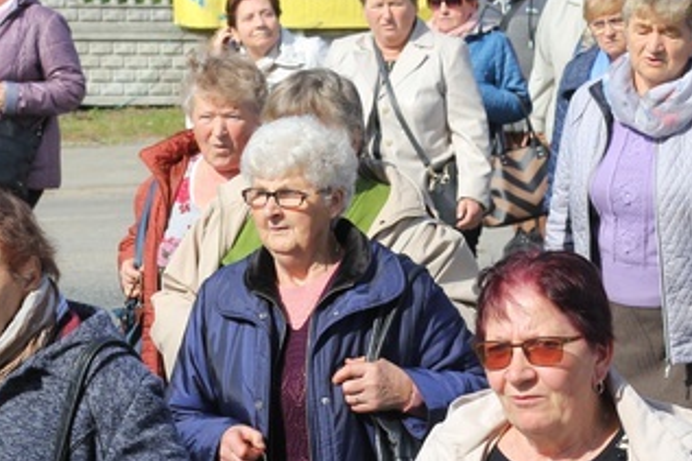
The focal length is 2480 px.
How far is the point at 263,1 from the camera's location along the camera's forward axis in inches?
387

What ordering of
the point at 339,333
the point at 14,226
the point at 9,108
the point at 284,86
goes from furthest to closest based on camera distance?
the point at 9,108 → the point at 284,86 → the point at 339,333 → the point at 14,226

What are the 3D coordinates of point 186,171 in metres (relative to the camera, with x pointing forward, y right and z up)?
(7.11, -0.46, 0.17)

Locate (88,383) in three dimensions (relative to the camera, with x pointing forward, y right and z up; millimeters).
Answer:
(4286, -446, -265)

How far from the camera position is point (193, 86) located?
685cm

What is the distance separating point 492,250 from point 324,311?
961 cm

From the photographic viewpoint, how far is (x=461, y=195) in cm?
932

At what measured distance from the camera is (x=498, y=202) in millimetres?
10215

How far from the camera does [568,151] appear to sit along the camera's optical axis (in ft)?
24.1

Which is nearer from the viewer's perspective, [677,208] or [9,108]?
[677,208]

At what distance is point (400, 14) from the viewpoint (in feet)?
30.7

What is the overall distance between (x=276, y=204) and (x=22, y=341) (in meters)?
1.15

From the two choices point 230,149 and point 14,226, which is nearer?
point 14,226

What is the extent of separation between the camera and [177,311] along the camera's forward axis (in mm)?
5999

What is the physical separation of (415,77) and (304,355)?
13.8ft

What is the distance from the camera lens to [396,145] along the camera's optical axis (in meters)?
9.35

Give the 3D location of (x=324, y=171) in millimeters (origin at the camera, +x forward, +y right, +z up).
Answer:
(5394, -48, 128)

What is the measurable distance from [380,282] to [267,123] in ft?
2.16

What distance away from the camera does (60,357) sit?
14.1 feet

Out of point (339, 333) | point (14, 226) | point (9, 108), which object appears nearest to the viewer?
point (14, 226)

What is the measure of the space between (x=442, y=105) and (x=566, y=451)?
17.5 feet

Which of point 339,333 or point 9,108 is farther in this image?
point 9,108

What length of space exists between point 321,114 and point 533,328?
83.4 inches
